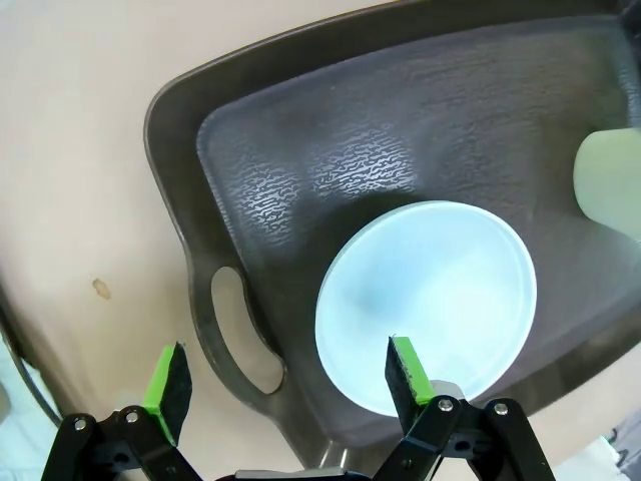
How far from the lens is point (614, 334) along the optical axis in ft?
0.76

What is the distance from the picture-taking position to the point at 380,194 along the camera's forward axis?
0.664 feet

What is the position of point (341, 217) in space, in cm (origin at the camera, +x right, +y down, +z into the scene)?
(1.3, -1.5, 20.4)

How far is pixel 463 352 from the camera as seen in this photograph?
6.64 inches

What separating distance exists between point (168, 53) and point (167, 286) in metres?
0.14

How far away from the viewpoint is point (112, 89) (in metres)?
0.18

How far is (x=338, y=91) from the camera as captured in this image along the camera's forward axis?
0.619 ft

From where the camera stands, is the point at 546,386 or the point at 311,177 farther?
the point at 546,386

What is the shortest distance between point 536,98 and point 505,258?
0.12 m

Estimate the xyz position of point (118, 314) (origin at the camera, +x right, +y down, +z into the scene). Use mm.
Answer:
(-133, 46, 216)

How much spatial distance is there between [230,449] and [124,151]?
227 mm

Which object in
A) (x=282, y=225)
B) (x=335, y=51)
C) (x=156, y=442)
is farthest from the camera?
(x=282, y=225)

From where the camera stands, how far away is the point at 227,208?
200mm

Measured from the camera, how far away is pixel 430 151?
0.20 metres

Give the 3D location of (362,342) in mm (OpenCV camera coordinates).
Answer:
(21, 45, 164)

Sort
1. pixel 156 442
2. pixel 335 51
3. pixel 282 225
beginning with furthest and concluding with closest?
pixel 282 225
pixel 335 51
pixel 156 442

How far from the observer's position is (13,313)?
0.21m

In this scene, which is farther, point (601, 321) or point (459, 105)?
point (601, 321)

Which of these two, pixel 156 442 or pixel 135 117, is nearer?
pixel 156 442

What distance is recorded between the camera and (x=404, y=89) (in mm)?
189

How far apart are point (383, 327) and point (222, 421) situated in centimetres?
15.6

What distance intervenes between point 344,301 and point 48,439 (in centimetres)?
31.1

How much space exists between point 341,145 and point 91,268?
0.18m
